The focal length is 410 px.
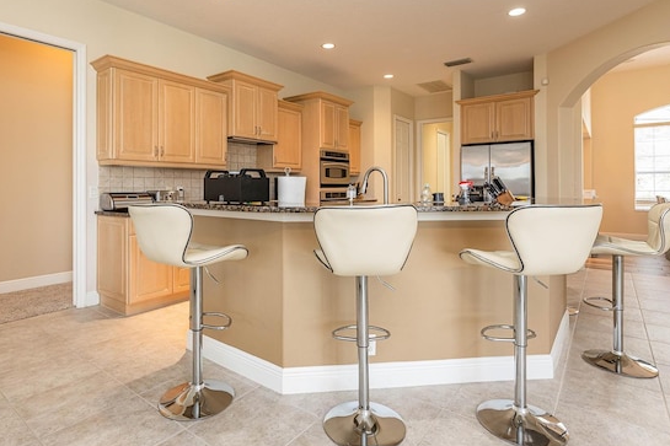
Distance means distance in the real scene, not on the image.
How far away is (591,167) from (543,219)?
8.44m

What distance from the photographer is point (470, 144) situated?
6.18 metres

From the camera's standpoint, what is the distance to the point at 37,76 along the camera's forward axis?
4.49m

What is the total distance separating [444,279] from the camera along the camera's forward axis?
90.9 inches

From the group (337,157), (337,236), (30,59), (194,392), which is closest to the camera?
(337,236)

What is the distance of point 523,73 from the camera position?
20.6 feet

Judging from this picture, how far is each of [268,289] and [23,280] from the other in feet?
12.6

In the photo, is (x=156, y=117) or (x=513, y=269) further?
(x=156, y=117)

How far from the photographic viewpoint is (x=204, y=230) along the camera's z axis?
2.63m

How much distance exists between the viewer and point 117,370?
2396mm

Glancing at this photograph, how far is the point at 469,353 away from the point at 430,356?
0.74 ft

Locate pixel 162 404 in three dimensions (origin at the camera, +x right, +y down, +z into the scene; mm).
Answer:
(-866, 913, 1989)

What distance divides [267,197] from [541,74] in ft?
14.3

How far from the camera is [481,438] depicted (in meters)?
1.79

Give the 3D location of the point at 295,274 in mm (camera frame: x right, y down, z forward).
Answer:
(-212, 275, 2151)

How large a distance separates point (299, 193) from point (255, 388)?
1305mm

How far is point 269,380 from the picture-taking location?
2.21 meters

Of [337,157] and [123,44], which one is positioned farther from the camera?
[337,157]

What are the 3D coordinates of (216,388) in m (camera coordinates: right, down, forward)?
(-0.63, 0.88, 2.13)

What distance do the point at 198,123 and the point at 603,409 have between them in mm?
4033

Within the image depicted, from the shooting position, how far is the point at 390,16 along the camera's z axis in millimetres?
4196

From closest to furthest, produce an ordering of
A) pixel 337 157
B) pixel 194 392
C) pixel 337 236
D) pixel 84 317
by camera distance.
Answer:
1. pixel 337 236
2. pixel 194 392
3. pixel 84 317
4. pixel 337 157
